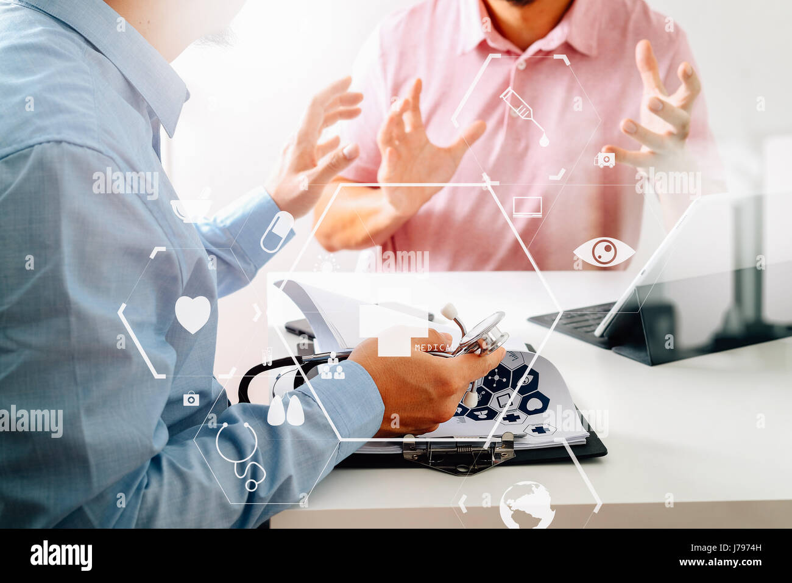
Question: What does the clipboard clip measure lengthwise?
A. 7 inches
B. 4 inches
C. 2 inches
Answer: B

